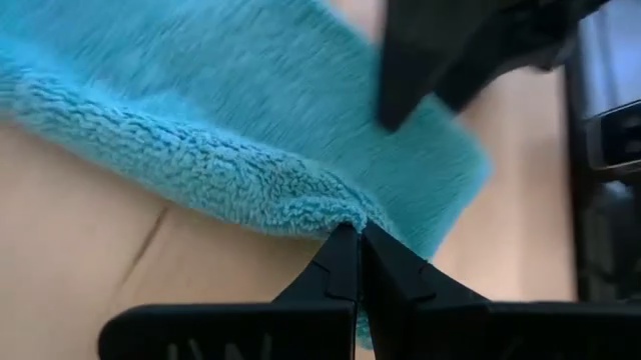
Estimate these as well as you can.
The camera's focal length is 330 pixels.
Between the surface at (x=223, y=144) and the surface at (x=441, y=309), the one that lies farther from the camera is the surface at (x=223, y=144).
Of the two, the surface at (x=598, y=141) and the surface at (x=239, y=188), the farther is the surface at (x=598, y=141).
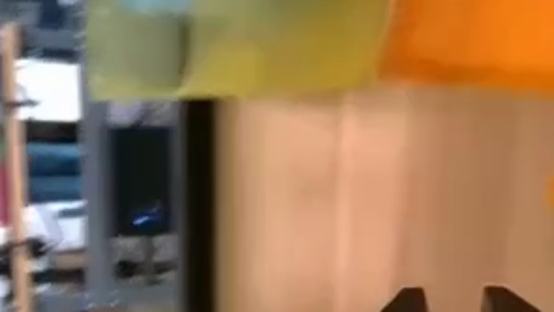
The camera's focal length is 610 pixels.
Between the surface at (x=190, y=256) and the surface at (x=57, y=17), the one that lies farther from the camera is the surface at (x=57, y=17).
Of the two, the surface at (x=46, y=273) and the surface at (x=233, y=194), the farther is the surface at (x=46, y=273).
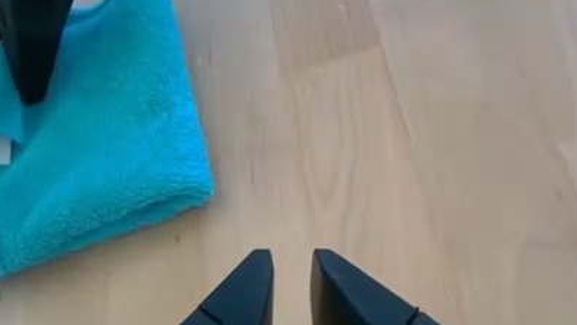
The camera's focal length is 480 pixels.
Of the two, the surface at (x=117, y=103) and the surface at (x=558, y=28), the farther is the surface at (x=117, y=103).
